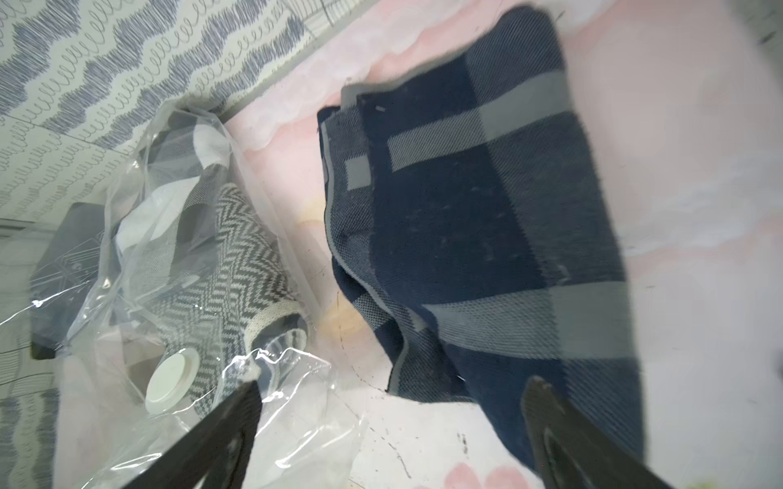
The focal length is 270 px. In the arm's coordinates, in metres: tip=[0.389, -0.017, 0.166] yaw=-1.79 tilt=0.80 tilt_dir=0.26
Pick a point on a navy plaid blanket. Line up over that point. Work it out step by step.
Navy plaid blanket: at (487, 212)
Going straight down, the gripper lands at: (453, 355)
Gap right in the picture ≈ 0.027 m
Gap up in the picture ≈ 0.089 m
Picture right, in the arm's axes = (cos(yaw), sin(yaw)) = (cos(-1.79), sin(-1.79)) = (-0.217, -0.976)
Picture up, in the arm's axes = (-sin(yaw), cos(yaw)) = (0.976, -0.217)
Move = gap right × picture right + gap up × picture up = 0.027 × (-0.217, -0.976) + 0.089 × (0.976, -0.217) = (0.081, -0.046) m
Target = tip + move = (0.389, -0.017) + (0.081, -0.046) = (0.470, -0.063) m
Distance to move = √(0.081² + (-0.046)²) = 0.093 m
Lined up to begin with (within 0.02 m)? 0.093 ≥ 0.02, so no
